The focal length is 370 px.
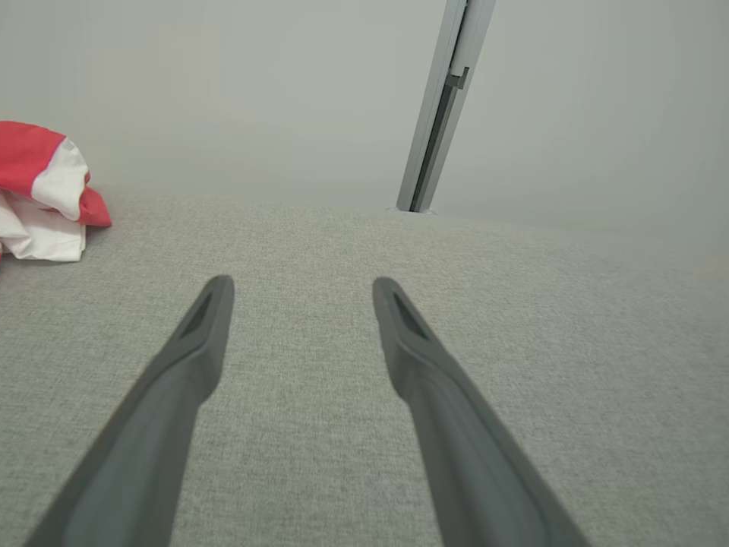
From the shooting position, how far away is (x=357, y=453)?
181 millimetres

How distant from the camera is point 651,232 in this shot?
0.855 meters

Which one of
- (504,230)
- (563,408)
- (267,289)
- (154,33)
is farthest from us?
(154,33)

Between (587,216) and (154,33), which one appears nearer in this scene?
(154,33)

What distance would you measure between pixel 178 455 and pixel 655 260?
514 millimetres

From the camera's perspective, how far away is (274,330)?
0.765 ft

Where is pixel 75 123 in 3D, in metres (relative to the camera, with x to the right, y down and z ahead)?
(-0.507, -0.265, 0.579)

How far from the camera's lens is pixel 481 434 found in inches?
2.62

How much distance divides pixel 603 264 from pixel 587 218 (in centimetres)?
48.6

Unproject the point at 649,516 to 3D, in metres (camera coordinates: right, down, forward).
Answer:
(0.134, 0.115, 0.188)

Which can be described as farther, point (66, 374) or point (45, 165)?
point (45, 165)

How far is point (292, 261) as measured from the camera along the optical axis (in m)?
0.301

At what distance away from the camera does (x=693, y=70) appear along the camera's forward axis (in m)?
0.674

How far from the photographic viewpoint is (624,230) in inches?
33.18

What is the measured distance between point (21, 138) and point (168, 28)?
0.399 meters

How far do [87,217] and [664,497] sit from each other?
402 mm

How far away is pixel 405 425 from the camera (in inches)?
7.82

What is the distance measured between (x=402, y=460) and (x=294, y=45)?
0.610 meters

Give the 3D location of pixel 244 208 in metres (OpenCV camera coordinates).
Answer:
(-0.129, -0.070, 0.385)

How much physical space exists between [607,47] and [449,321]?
2.125 ft

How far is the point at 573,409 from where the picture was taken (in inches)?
9.02

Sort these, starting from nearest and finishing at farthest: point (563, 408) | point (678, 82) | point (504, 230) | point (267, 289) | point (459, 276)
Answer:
point (563, 408), point (267, 289), point (459, 276), point (504, 230), point (678, 82)

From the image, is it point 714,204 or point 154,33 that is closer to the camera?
point 154,33
